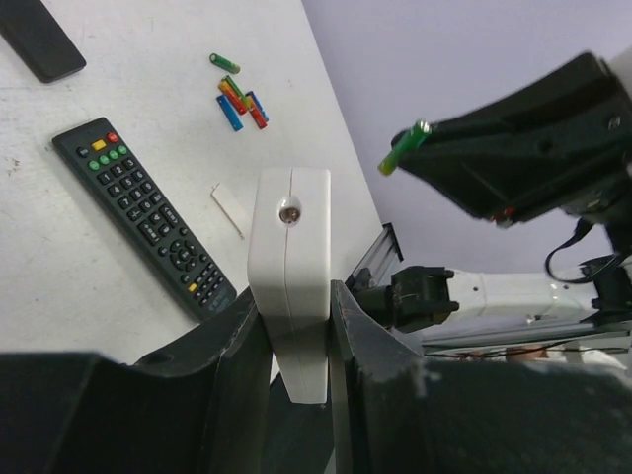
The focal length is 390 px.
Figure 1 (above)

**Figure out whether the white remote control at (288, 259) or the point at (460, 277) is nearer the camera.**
the white remote control at (288, 259)

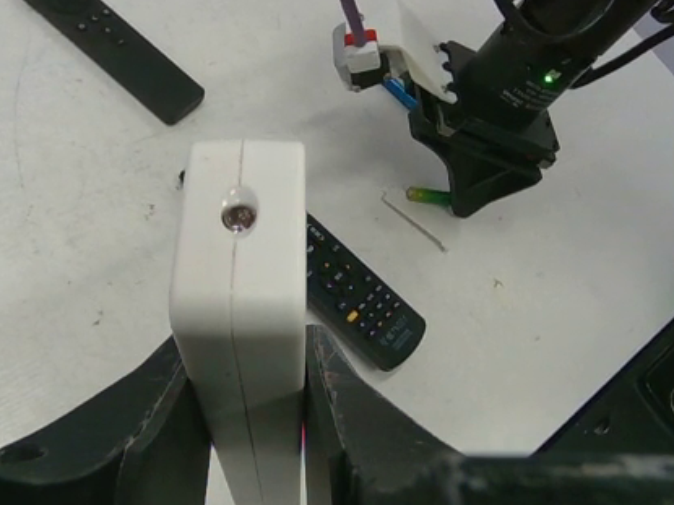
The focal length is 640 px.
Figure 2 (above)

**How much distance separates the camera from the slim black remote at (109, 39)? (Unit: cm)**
43 centimeters

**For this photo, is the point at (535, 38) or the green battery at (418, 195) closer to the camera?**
the point at (535, 38)

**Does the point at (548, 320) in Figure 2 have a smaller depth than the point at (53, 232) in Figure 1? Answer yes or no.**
no

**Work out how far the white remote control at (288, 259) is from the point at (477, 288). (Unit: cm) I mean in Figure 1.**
49 centimeters

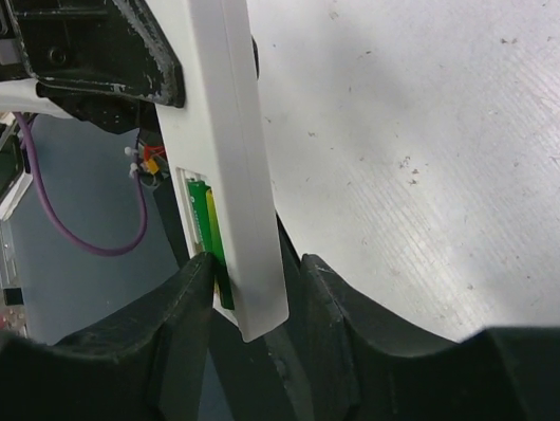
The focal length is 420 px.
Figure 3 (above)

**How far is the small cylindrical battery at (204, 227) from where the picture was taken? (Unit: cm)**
14 centimeters

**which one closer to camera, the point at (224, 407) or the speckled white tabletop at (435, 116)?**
the speckled white tabletop at (435, 116)

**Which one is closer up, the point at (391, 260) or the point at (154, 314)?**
the point at (154, 314)

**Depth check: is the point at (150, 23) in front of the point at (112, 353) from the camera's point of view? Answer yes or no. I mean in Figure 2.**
no

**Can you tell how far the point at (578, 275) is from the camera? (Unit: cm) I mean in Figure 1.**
52 centimeters

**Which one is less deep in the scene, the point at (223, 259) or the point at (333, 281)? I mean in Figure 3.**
the point at (333, 281)

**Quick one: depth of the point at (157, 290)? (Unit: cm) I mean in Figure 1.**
31 centimeters

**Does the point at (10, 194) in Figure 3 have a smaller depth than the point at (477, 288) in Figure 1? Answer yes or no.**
no

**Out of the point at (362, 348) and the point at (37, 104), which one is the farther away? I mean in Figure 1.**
the point at (37, 104)

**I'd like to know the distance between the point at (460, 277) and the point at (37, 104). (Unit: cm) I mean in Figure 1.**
49 centimeters

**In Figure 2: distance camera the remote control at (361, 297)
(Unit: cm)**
41 centimeters

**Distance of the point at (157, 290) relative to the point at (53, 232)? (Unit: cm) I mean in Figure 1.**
9 centimeters

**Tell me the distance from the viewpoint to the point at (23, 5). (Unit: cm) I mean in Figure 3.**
14 centimeters

